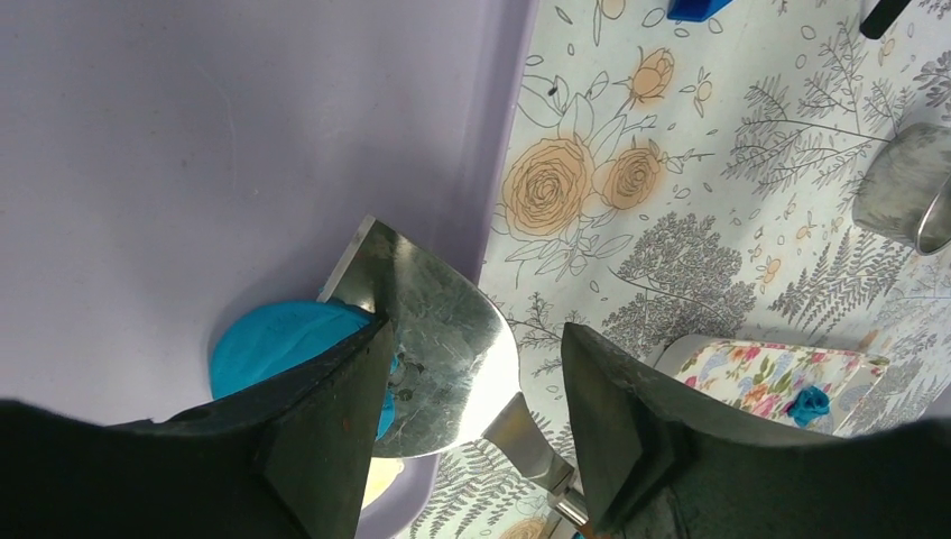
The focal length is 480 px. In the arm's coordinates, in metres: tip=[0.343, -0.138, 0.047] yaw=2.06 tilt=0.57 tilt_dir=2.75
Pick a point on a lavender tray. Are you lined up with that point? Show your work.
Lavender tray: pixel (224, 135)
Spot straight below the gripper: (467, 330)
Offset right in the picture ≈ -0.055 m
Offset up in the picture ≈ 0.060 m
Picture right, in the arm's axes = (cos(yaw), sin(yaw)) = (cos(2.06), sin(2.06)) = (-0.470, 0.883)
Picture up, in the arm's axes = (-sin(yaw), cos(yaw)) = (-0.883, -0.470)
Move = offset right * picture right + offset up * picture up = -0.055 * (-0.470, 0.883) + 0.060 * (-0.883, -0.470) = (-0.027, -0.077) m
Target = tip + move = (0.343, -0.138) + (-0.027, -0.077) = (0.316, -0.215) m
Distance to move = sqrt((-0.027)^2 + (-0.077)^2) = 0.082 m
Lined up (within 0.02 m)? 0.082 >= 0.02, so no
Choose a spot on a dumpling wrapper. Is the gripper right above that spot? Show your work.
Dumpling wrapper: pixel (269, 348)
Spot straight below the gripper: (467, 330)
Offset right in the picture ≈ -0.057 m
Offset up in the picture ≈ 0.001 m
Picture right, in the arm's axes = (cos(yaw), sin(yaw)) = (cos(2.06), sin(2.06)) = (-0.470, 0.883)
Picture up, in the arm's axes = (-sin(yaw), cos(yaw)) = (-0.883, -0.470)
Move = offset right * picture right + offset up * picture up = -0.057 * (-0.470, 0.883) + 0.001 * (-0.883, -0.470) = (0.026, -0.051) m
Target = tip + move = (0.343, -0.138) + (0.026, -0.051) = (0.369, -0.189) m
Distance to move = sqrt(0.026^2 + (-0.051)^2) = 0.057 m
Lined up (within 0.02 m)? 0.057 >= 0.02, so no
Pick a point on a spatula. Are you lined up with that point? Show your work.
Spatula: pixel (443, 337)
Spot straight below the gripper: (467, 330)
Offset right in the picture ≈ -0.007 m
Offset up in the picture ≈ -0.003 m
Picture right, in the arm's axes = (cos(yaw), sin(yaw)) = (cos(2.06), sin(2.06)) = (-0.470, 0.883)
Picture up, in the arm's axes = (-sin(yaw), cos(yaw)) = (-0.883, -0.470)
Move = offset right * picture right + offset up * picture up = -0.007 * (-0.470, 0.883) + (-0.003) * (-0.883, -0.470) = (0.006, -0.005) m
Target = tip + move = (0.343, -0.138) + (0.006, -0.005) = (0.349, -0.143) m
Distance to move = sqrt(0.006^2 + (-0.005)^2) = 0.008 m
Lined up (within 0.02 m)? 0.008 < 0.02, so yes
